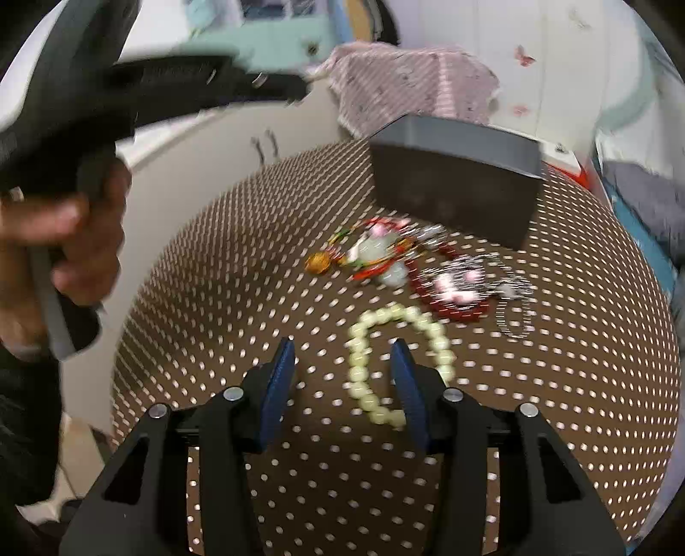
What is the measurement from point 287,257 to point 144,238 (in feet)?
2.004

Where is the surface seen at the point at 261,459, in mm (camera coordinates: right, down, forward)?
(-43, 97, 113)

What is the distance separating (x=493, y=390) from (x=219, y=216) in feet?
1.008

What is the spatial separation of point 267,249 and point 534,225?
24.5 centimetres

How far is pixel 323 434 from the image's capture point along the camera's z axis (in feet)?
0.397

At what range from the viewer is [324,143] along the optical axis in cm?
100.2

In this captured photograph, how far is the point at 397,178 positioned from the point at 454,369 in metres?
0.148

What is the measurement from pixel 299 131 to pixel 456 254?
0.907 metres

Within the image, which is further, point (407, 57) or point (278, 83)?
point (407, 57)

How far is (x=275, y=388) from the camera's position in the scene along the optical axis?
86 mm

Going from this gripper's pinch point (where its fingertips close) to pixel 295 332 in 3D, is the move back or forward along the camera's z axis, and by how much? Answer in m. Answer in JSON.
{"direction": "forward", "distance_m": 0.036}

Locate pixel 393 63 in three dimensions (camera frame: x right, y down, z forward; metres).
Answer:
(0.192, -0.802, 0.723)

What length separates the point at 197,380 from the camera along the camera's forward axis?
0.489 feet

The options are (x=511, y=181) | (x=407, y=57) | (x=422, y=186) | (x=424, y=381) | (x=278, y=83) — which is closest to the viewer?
(x=424, y=381)

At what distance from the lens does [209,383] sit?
14.7 cm

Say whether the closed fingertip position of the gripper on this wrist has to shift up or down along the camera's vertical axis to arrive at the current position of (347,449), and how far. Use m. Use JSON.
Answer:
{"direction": "down", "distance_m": 0.050}

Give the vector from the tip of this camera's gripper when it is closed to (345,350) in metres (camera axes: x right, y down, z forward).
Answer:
(0.001, 0.005, 0.023)

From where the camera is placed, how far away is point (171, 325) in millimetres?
183

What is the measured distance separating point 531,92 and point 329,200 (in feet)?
5.188

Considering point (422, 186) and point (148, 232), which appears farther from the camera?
point (148, 232)

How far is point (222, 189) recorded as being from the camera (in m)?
0.725

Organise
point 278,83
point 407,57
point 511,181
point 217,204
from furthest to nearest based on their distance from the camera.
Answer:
point 407,57, point 217,204, point 511,181, point 278,83

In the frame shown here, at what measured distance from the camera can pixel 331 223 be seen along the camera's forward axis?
0.233 meters

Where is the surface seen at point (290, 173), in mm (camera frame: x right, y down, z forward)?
(-65, -137, 318)

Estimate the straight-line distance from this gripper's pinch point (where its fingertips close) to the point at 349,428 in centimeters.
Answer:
4.2

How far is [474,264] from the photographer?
0.175 m

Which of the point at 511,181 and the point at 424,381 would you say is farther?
the point at 511,181
